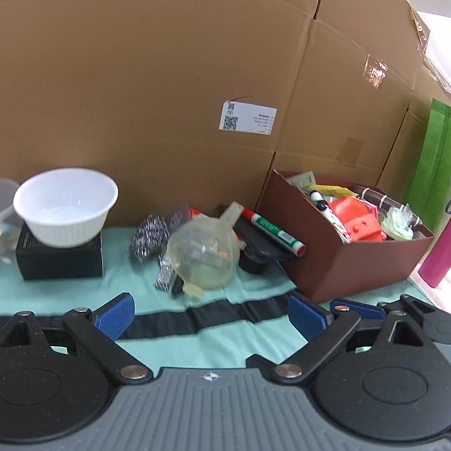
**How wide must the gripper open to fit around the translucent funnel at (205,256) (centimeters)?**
It measures about 7.9 cm.

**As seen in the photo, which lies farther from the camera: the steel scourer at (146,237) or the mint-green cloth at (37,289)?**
The steel scourer, I'd say.

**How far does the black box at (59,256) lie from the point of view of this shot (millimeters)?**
The depth is 244 mm.

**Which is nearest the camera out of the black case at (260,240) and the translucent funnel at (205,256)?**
Closer: the translucent funnel

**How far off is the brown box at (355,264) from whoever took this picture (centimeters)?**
Looks like 28.4 cm.

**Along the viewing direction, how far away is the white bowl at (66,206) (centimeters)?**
The depth is 28.4 cm.

